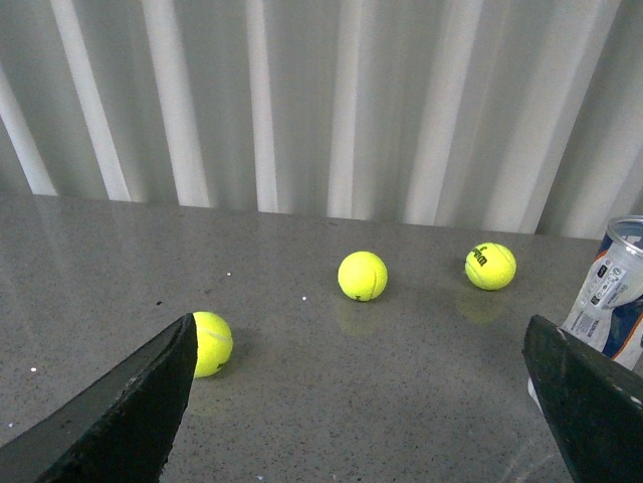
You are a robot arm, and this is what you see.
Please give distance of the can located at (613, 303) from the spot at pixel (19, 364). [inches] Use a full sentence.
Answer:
The 3D distance between the can located at (613, 303) and the spot at pixel (19, 364) comes to 22.8 inches.
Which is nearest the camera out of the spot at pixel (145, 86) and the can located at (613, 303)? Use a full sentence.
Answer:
Of the spot at pixel (145, 86) and the can located at (613, 303), the camera is closer to the can located at (613, 303).
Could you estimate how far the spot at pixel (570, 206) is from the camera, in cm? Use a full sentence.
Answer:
Looking through the camera, the spot at pixel (570, 206) is about 73.5 centimetres away.
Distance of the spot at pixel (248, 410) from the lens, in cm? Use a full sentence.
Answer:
The range from the camera to the spot at pixel (248, 410) is 39.8 centimetres.
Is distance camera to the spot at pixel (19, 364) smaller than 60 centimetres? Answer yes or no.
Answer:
Yes
